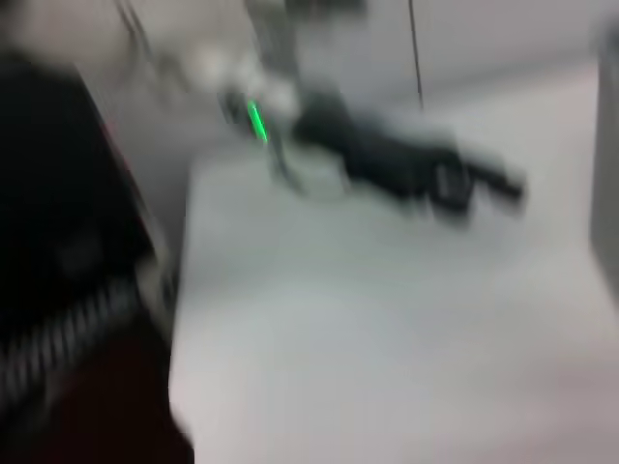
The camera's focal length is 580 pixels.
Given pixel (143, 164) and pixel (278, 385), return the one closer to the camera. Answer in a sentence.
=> Measured from the camera, the closer of pixel (143, 164) and pixel (278, 385) is pixel (278, 385).
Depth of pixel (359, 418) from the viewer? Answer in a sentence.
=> The depth of pixel (359, 418) is 419 millimeters.
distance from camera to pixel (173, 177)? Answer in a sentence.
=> Pixel (173, 177) is at a depth of 855 millimeters.
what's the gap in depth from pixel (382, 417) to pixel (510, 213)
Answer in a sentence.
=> In this image, pixel (510, 213) is behind pixel (382, 417) by roughly 147 millimeters.
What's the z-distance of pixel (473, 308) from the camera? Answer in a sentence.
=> Pixel (473, 308) sits 477 millimeters from the camera.
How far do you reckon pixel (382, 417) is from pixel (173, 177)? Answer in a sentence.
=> Pixel (382, 417) and pixel (173, 177) are 550 millimeters apart.
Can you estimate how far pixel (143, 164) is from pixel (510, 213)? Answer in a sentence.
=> The 3D distance between pixel (510, 213) and pixel (143, 164) comes to 519 millimeters.
